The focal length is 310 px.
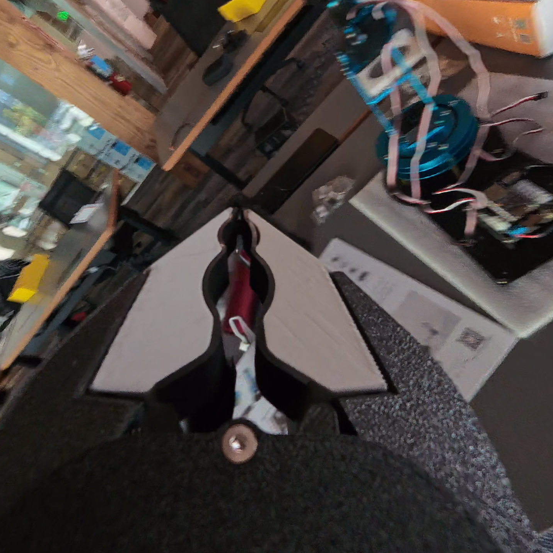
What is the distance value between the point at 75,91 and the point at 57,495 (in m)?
2.761

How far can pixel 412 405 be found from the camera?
0.222 ft

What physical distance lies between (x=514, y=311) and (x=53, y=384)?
42.8cm

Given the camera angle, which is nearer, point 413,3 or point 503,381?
point 503,381

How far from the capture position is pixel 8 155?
3325 mm

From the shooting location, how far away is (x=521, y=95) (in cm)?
44.5

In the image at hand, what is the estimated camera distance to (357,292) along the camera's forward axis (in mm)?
92

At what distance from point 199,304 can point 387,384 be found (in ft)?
0.157

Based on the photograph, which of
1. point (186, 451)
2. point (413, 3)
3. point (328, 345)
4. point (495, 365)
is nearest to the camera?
point (186, 451)

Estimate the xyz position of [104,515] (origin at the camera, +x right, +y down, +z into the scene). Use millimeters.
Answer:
(-24, 33, 45)

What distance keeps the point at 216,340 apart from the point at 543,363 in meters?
0.389

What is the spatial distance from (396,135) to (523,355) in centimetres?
29.2

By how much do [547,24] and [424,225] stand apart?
0.293m

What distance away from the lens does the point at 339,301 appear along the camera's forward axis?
0.089 m

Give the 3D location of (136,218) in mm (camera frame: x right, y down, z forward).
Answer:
(-866, -362, 1806)

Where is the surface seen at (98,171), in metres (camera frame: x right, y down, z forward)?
(-2.385, -1.407, 3.781)

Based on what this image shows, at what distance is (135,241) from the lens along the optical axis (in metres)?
3.231

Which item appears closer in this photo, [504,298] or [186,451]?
[186,451]

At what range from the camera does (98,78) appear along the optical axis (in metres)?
1.979

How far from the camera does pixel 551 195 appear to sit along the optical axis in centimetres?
37.6

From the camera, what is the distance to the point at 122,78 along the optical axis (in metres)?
2.116

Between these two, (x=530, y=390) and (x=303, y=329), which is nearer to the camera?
(x=303, y=329)

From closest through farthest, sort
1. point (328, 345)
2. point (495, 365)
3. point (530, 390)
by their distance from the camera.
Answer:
1. point (328, 345)
2. point (530, 390)
3. point (495, 365)
